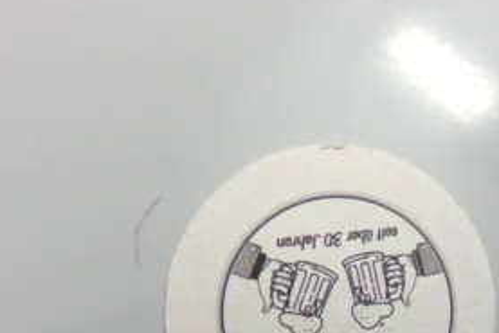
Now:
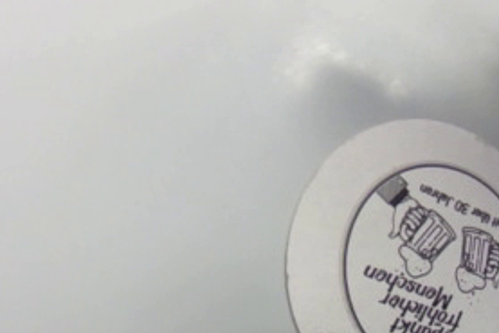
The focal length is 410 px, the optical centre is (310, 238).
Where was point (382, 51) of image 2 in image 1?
out of view
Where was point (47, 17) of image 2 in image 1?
out of view
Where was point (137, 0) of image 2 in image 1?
out of view
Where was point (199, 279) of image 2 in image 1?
out of view
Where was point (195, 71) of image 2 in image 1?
out of view
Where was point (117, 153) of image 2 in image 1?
out of view
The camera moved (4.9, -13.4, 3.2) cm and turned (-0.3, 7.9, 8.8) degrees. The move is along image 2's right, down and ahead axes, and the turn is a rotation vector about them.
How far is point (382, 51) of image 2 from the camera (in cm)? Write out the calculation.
Same point in image 1: out of view, so can't triangulate
Depth by eye ~ 13.7 cm
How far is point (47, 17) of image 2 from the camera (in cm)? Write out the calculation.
Same point in image 1: out of view, so can't triangulate
Depth by eye ~ 11.5 cm
